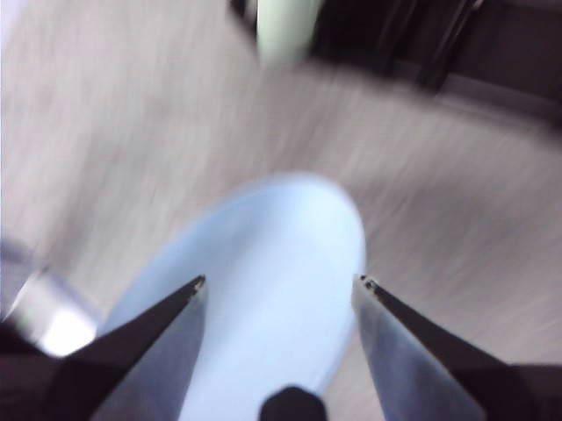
Aiming the tool tip at the rack near <492, 45> without moving forward requires 180 mm to the right and 81 mm up.
The approach depth from the fingertips to the blue plate near <273, 238> is about 173 mm.
Aiming the tool tip at the green plate near <285, 30> without moving forward requires 1 mm to the left and 92 mm up.
Counting only the direction the gripper points, the green plate near <285, 30> is ahead of the jaw tips by 245 mm.
The side of the gripper that the blue plate near <273, 238> is on is the left.
